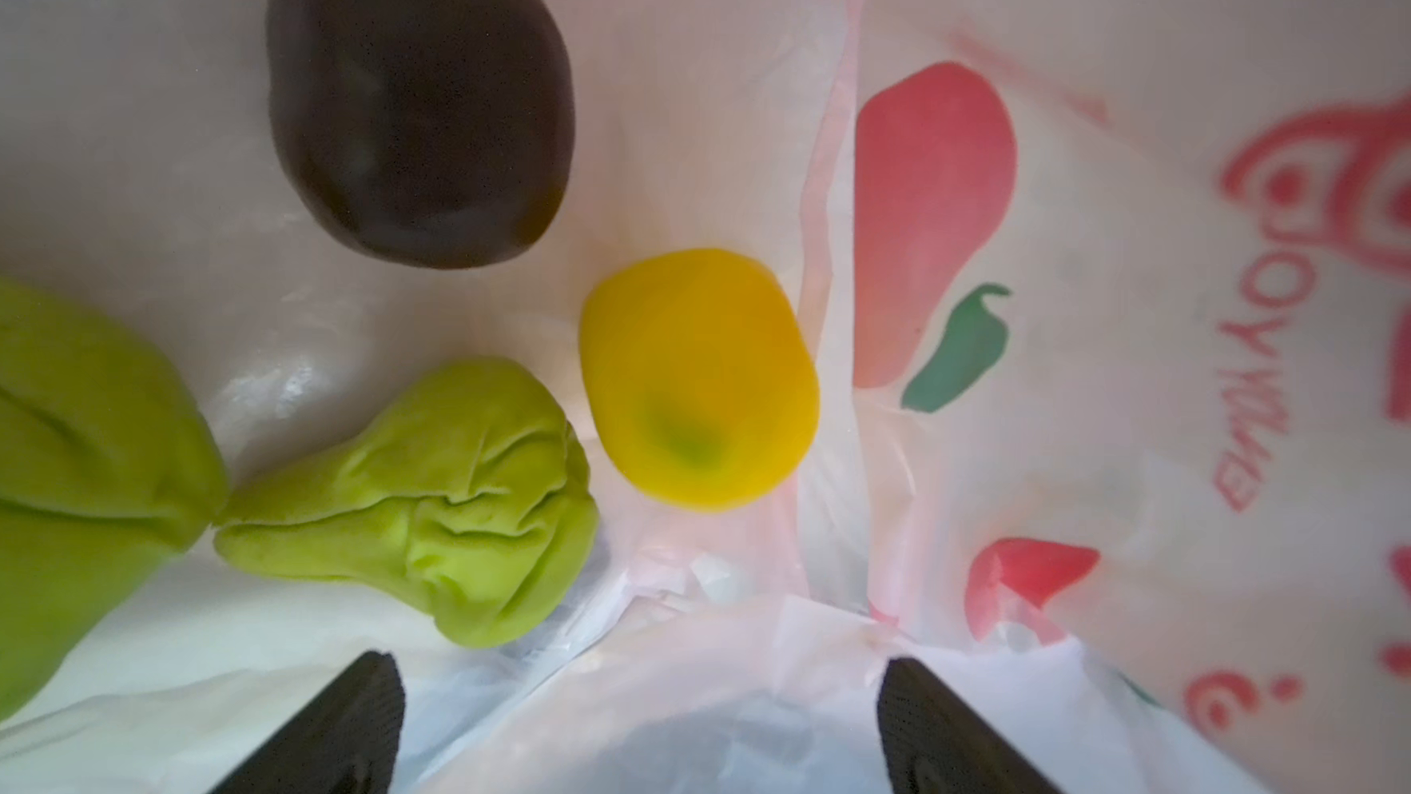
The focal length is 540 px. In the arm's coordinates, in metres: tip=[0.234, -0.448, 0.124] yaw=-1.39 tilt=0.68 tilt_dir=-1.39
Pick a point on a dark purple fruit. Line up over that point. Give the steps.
Dark purple fruit: pixel (417, 89)
Spot straight below the gripper: (520, 536)
Offset right in the image ≈ -0.005 m
Offset up in the image ≈ 0.088 m
Image right, in the arm's axes = (cos(yaw), sin(yaw)) = (cos(-1.39), sin(-1.39)) = (0.180, -0.984)
Image up, in the arm's axes = (-sin(yaw), cos(yaw)) = (0.984, 0.180)
Move = offset right × image right + offset up × image up = -0.005 × (0.180, -0.984) + 0.088 × (0.984, 0.180) = (0.086, 0.021) m
Target = tip + move = (0.234, -0.448) + (0.086, 0.021) = (0.320, -0.427) m
Distance to move = √(0.086² + 0.021²) = 0.089 m
Already lined up (within 0.02 m)? 0.089 ≥ 0.02, so no
